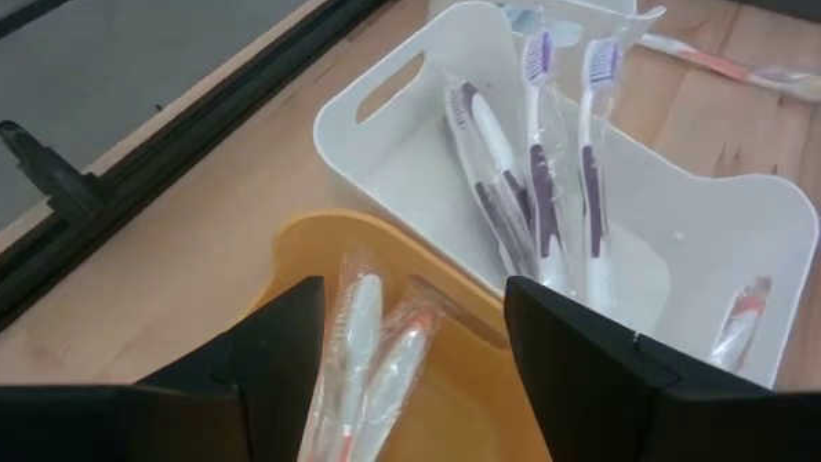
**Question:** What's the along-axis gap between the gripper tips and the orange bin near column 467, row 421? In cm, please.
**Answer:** around 6.7 cm

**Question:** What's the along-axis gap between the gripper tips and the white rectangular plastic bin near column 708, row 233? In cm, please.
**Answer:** around 12.0 cm

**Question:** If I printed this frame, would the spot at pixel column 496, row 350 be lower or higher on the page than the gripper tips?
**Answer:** lower

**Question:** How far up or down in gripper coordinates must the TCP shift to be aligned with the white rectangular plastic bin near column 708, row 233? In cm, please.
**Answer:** 3.2 cm down

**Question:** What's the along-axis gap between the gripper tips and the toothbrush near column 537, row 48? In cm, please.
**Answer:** around 15.7 cm

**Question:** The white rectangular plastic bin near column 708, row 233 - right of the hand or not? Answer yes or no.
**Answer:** yes

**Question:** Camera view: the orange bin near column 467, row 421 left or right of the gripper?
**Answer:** right

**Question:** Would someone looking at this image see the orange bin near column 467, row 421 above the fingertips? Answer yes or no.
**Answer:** no

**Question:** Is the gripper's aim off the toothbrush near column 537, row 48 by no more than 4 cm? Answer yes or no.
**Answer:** no

